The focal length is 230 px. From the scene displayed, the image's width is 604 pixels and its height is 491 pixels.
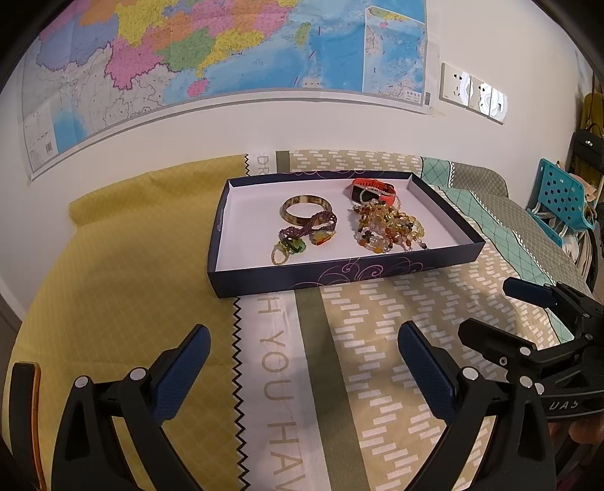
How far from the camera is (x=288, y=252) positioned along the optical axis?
233 millimetres

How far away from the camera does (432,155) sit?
1.353 feet

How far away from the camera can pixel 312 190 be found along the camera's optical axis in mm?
325

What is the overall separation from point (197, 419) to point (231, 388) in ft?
0.112

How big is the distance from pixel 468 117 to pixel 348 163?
1.102 feet

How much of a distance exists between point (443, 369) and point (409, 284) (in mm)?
153

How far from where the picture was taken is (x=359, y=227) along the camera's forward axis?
25.5 cm

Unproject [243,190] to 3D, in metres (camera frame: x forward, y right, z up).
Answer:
(0.313, -0.084, 0.100)

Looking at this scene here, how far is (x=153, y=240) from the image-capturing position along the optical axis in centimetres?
25.6

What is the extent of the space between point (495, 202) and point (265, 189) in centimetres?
47.5

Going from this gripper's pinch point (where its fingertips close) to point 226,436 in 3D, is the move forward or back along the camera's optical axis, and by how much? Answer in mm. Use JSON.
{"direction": "back", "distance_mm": 21}

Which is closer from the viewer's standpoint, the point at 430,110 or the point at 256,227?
the point at 256,227

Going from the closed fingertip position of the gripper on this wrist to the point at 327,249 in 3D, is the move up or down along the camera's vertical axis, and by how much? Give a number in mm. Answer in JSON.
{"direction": "up", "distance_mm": 46}

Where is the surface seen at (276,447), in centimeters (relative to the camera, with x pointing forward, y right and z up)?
(10.7, -1.6, -11.4)

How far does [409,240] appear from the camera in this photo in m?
0.239

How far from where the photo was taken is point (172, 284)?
0.663 ft

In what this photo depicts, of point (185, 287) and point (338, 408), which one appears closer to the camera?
point (338, 408)

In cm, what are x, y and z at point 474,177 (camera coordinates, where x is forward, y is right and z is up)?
(42.9, 42.4, 20.7)

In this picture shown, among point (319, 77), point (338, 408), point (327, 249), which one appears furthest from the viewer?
point (319, 77)

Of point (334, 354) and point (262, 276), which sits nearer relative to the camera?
point (334, 354)

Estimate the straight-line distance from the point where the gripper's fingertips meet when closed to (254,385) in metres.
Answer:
0.060

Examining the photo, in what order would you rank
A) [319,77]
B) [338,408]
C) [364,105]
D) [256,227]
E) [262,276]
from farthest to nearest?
[364,105] → [319,77] → [256,227] → [262,276] → [338,408]

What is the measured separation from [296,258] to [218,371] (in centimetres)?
12.9

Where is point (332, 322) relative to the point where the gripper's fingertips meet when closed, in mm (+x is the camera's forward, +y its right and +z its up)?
(48, 23, -14)

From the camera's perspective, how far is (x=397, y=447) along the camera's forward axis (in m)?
0.103

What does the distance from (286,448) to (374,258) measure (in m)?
0.160

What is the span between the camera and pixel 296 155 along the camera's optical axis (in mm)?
364
